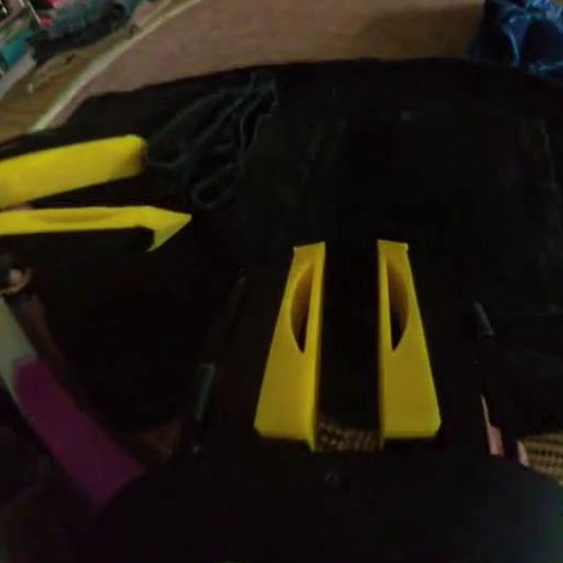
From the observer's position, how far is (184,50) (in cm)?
48.6

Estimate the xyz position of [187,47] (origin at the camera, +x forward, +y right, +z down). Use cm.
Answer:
(48.9, -21.2, -44.7)

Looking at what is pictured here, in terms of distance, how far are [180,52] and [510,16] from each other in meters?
0.57

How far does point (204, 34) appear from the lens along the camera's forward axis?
0.50 metres

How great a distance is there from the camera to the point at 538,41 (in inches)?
7.75

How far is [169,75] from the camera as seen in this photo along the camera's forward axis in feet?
1.48

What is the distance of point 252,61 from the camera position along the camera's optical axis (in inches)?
15.41

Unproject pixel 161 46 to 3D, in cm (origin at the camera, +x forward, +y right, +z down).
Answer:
(53.2, -29.4, -49.5)

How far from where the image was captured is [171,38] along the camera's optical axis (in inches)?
21.23

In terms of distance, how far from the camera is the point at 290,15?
1.481 feet

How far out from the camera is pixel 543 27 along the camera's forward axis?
19.2cm

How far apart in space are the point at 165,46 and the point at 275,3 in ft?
0.85

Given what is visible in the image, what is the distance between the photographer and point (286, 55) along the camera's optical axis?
0.38 meters

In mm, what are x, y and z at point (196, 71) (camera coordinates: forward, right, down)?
(426, -157, -334)
